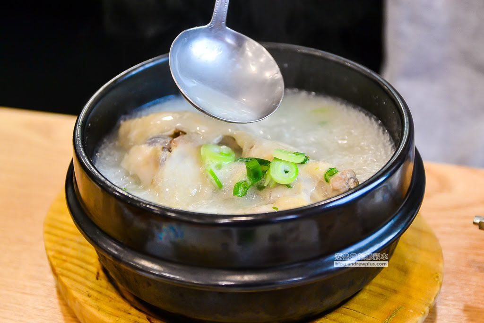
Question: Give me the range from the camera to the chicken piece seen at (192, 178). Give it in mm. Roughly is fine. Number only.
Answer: 386

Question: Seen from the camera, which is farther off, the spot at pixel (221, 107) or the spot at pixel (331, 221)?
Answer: spot at pixel (221, 107)

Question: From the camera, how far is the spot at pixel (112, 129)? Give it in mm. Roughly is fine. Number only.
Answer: 449

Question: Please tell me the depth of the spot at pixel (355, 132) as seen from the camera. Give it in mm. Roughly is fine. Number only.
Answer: 446

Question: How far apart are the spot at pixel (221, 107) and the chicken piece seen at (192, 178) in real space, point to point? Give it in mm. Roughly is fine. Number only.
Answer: 52

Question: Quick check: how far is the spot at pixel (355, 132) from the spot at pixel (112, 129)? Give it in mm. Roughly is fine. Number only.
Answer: 145

